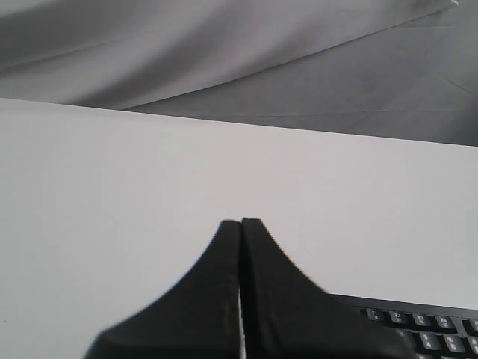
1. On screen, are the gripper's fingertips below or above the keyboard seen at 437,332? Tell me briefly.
In the photo, the gripper's fingertips are above the keyboard seen at 437,332.
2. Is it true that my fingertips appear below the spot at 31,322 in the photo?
No.
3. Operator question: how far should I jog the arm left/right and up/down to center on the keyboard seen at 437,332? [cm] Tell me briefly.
That's 15.3 cm to the right and 15.1 cm down.
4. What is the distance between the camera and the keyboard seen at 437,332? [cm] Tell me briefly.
Somewhere near 28.7 cm.
